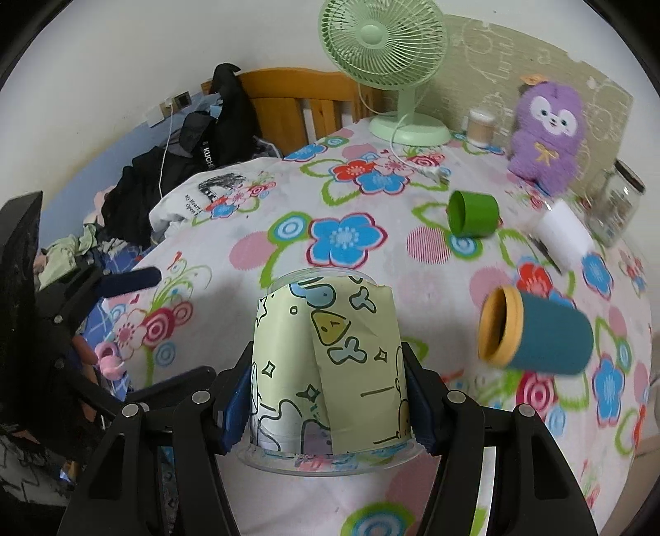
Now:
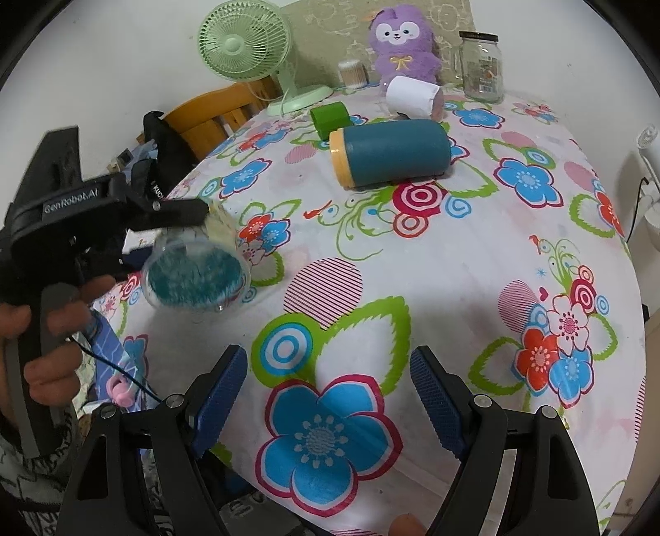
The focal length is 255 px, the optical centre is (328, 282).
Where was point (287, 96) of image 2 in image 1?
[402, 121]
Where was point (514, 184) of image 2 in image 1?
[599, 394]
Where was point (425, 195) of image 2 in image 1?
[541, 396]
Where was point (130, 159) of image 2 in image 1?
[187, 104]
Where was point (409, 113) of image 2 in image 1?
[552, 253]
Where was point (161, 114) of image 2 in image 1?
[237, 70]
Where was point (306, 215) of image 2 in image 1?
hidden
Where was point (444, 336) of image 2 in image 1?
out of view
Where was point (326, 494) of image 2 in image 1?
out of view
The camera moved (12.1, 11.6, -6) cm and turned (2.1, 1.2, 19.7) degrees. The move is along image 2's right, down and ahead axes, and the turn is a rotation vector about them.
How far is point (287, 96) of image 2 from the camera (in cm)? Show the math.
In image 1: (402, 121)
Lens distortion: too large to triangulate
Depth ≈ 48.1 cm
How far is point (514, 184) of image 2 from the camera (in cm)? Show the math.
In image 1: (599, 394)
Lens distortion: too large to triangulate
Depth ≈ 18.6 cm
